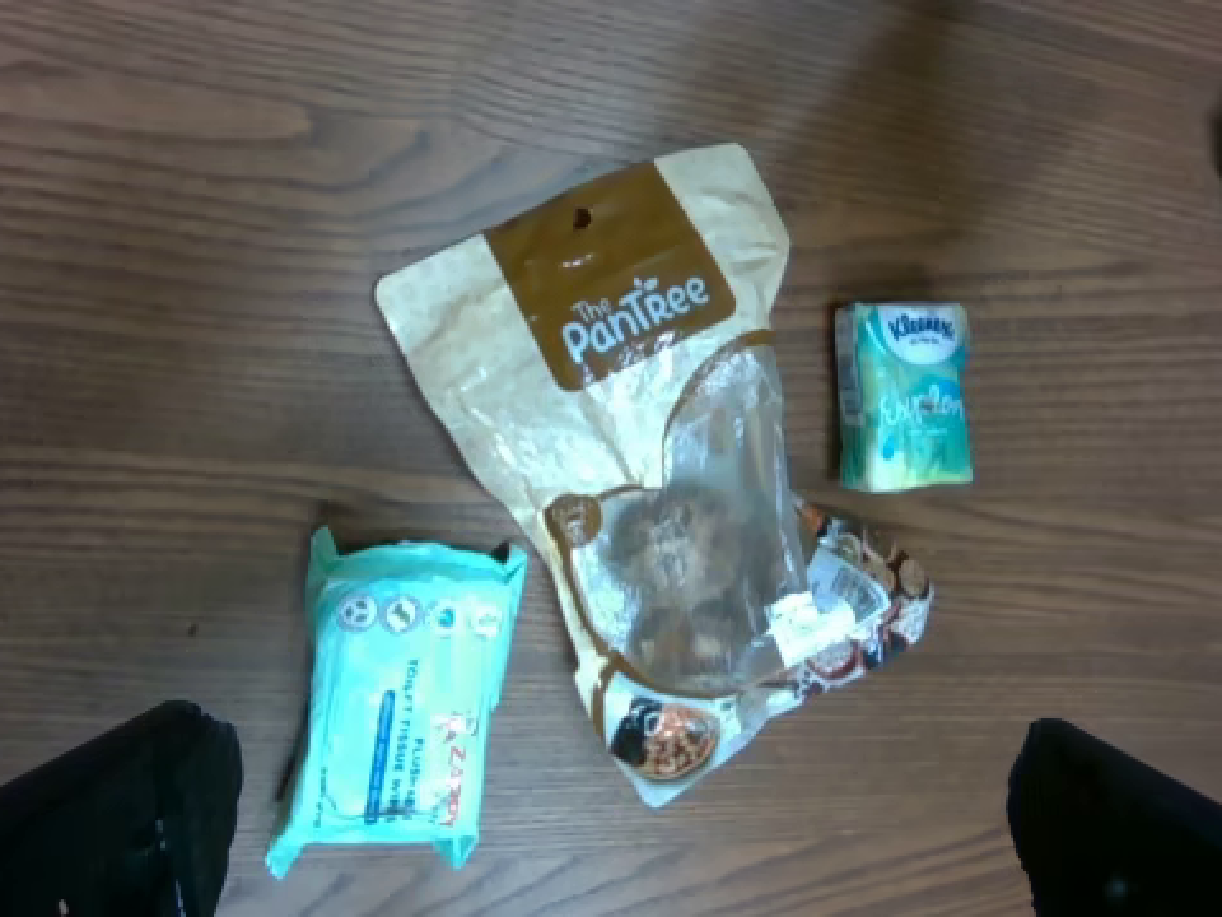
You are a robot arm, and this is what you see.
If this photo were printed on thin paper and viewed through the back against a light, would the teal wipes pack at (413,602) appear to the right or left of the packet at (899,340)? right
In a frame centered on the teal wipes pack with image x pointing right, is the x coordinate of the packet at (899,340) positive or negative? positive
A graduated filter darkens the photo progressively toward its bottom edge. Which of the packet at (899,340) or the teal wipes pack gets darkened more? the teal wipes pack
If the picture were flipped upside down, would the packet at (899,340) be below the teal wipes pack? yes
